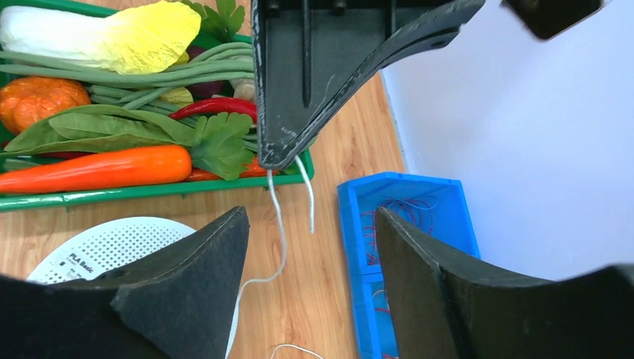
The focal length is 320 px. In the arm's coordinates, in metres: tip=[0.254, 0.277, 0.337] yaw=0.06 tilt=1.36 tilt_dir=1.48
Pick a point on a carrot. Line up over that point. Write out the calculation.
Carrot: at (141, 166)
Where the gripper would land: (159, 282)
Offset right in the image ≈ -0.055 m
Offset up in the image ≈ 0.109 m
Image right, in the arm's axes = (cos(yaw), sin(yaw)) = (cos(0.06), sin(0.06)) = (0.998, 0.060)
Image up, in the arm's axes = (-sin(yaw), cos(yaw)) = (-0.060, 0.998)
Move = offset right · image right + offset up · image up = -0.055 · (0.998, 0.060) + 0.109 · (-0.060, 0.998) = (-0.061, 0.105) m
Target = tip + move = (0.254, 0.277) + (-0.061, 0.105) = (0.193, 0.382) m
Length of the move = √((-0.061)² + 0.105²) = 0.121 m
Lined up to begin with (within 0.02 m)? 0.121 ≥ 0.02, so no
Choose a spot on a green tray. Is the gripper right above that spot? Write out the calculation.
Green tray: at (69, 198)
Where the gripper would land: (159, 282)
Offset right in the image ≈ -0.108 m
Offset up in the image ≈ 0.066 m
Image right, in the arm's axes = (cos(yaw), sin(yaw)) = (cos(0.06), sin(0.06)) = (0.998, 0.060)
Image up, in the arm's axes = (-sin(yaw), cos(yaw)) = (-0.060, 0.998)
Move = offset right · image right + offset up · image up = -0.108 · (0.998, 0.060) + 0.066 · (-0.060, 0.998) = (-0.112, 0.059) m
Target = tip + move = (0.254, 0.277) + (-0.112, 0.059) = (0.142, 0.336) m
Length of the move = √((-0.112)² + 0.059²) = 0.127 m
Lined up (within 0.02 m)? 0.127 ≥ 0.02, so no
